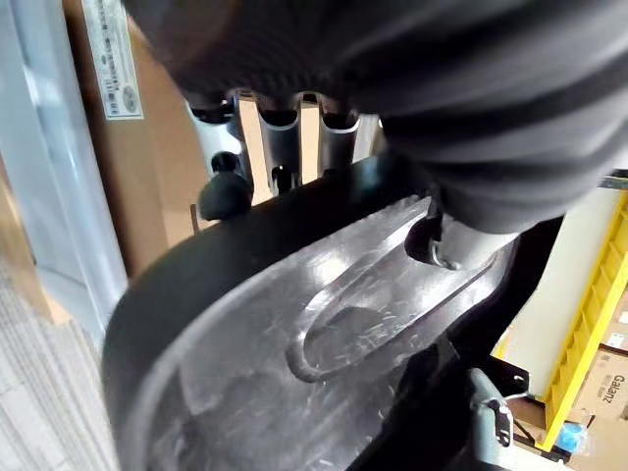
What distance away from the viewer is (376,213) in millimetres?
102

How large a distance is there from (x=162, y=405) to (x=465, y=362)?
19.3 cm

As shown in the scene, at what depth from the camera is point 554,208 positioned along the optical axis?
0.06m

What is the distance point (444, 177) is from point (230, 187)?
0.07m

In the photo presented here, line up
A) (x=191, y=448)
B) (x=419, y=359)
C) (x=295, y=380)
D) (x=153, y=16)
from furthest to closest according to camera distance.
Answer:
1. (x=419, y=359)
2. (x=295, y=380)
3. (x=191, y=448)
4. (x=153, y=16)

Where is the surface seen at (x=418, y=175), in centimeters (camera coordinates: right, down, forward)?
(3.5, -2.8, 11.1)

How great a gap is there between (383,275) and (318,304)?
0.143 feet

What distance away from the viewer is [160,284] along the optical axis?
3.52 inches

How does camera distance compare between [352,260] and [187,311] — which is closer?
[187,311]

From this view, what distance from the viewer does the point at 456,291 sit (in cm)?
21.9

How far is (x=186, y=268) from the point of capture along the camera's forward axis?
3.50 inches

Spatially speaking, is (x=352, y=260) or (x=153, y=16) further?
(x=352, y=260)

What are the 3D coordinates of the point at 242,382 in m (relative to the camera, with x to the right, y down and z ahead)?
(-0.032, 0.052, 0.125)

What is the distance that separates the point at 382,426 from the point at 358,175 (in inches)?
5.76

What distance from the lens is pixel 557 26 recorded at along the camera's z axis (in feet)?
0.13

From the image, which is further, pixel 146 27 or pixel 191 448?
pixel 191 448

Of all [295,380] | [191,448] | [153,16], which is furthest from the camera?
[295,380]

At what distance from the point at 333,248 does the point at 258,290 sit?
31 millimetres

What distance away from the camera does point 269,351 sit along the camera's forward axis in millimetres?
129

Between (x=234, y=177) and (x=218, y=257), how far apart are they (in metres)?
0.04

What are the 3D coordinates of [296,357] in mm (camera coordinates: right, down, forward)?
(-11, 48, 140)

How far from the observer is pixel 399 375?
0.19 m

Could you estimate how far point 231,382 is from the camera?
0.12 metres
